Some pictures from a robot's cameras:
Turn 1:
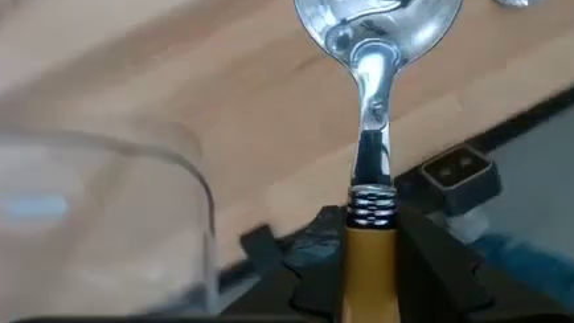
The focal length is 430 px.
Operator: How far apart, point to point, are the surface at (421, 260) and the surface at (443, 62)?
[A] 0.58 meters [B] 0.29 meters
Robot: B
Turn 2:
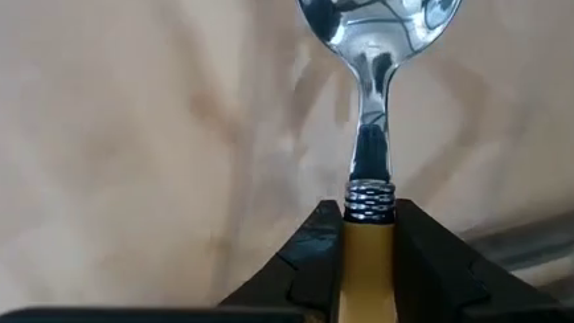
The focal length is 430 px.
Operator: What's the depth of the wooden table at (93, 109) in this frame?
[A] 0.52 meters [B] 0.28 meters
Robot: B
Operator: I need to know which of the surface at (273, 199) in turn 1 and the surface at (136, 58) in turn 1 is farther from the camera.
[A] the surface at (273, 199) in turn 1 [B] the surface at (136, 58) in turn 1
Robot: A
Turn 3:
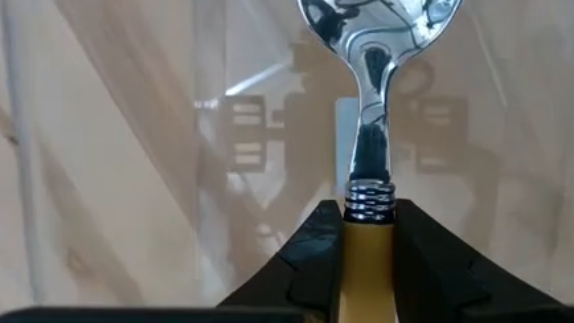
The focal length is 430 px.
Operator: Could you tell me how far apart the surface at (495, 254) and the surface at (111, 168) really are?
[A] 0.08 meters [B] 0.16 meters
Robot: B
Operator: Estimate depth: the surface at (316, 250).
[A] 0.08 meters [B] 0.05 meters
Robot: A
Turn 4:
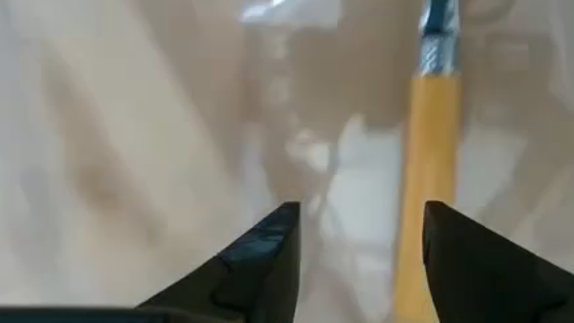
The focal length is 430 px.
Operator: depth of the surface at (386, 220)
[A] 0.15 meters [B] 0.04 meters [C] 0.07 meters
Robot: A
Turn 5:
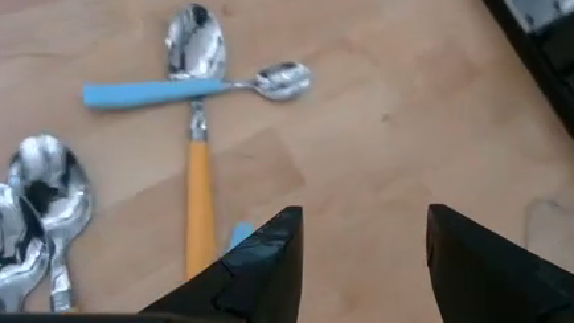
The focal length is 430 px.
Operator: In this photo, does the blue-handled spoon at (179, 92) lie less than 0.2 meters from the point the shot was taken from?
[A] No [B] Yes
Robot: A
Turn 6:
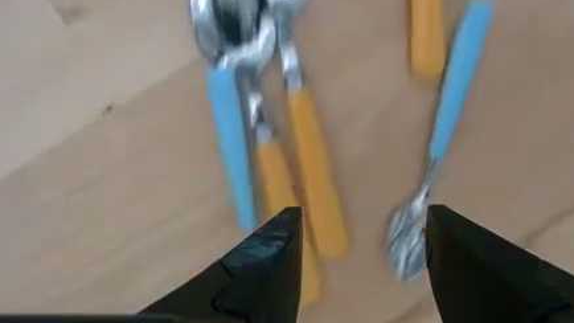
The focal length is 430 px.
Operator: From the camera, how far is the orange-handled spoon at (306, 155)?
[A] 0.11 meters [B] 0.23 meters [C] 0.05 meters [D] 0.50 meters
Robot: B
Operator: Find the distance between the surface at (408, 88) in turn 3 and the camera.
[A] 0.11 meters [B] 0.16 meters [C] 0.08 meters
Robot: B
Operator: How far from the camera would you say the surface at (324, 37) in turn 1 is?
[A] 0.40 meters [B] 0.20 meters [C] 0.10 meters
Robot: C
